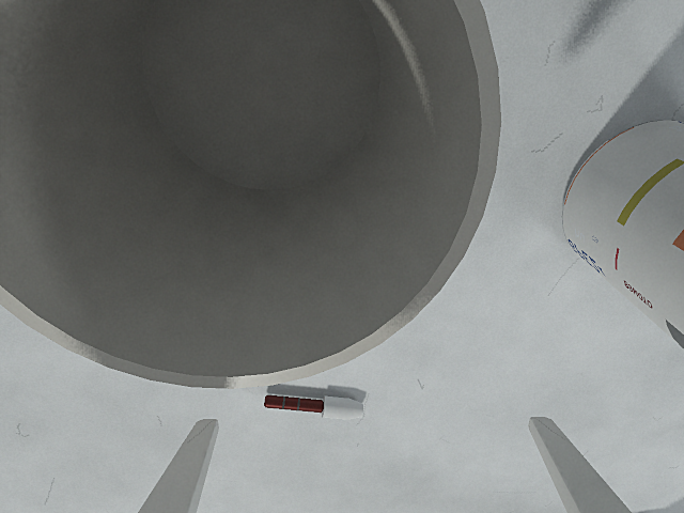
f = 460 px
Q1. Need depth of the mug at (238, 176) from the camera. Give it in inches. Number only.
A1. 7.0

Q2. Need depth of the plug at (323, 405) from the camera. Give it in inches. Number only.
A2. 9.2

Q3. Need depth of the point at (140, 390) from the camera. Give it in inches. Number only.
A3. 9.0

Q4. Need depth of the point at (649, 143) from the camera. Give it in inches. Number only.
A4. 6.5

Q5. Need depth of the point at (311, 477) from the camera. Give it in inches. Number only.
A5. 10.6

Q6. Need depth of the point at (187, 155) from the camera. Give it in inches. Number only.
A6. 6.8

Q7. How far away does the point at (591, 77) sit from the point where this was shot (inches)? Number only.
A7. 6.9

